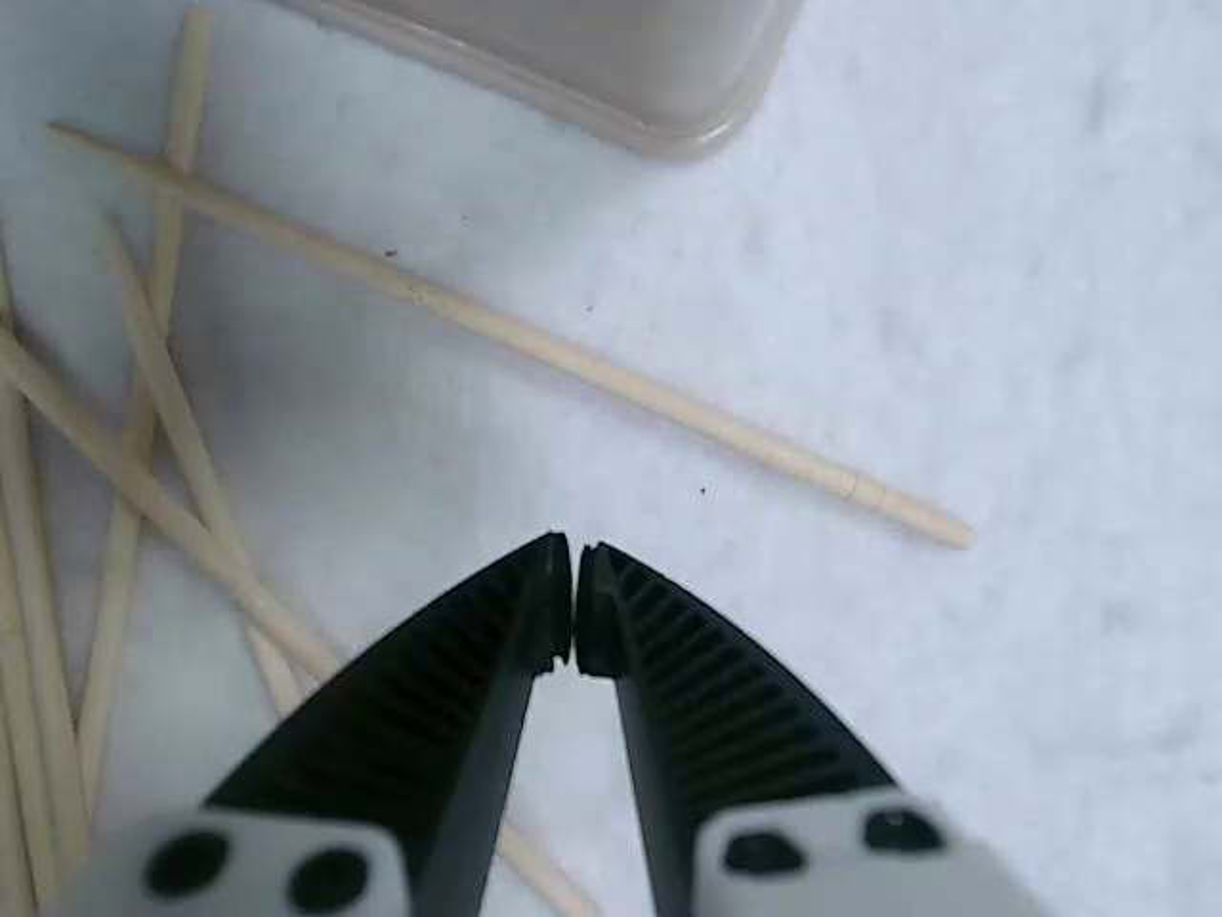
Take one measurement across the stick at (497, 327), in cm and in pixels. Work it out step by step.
Real size ≈ 20.1 cm
Opposite edges: (48, 128), (972, 539)
Size in the image = √((972 − 48)² + (539 − 128)²) = 1011 px
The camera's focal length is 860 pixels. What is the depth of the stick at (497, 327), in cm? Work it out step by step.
Depth = focal length × real size ÷ size in the image = 860 × 20.1 ÷ 1011 = 17.1 cm
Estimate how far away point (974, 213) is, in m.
0.17
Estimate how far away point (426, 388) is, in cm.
17.1
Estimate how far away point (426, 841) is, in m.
0.08
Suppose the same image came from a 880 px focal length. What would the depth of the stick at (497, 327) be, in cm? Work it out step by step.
Depth = focal length × real size ÷ size in the image = 880 × 20.1 ÷ 1011 = 17.5 cm
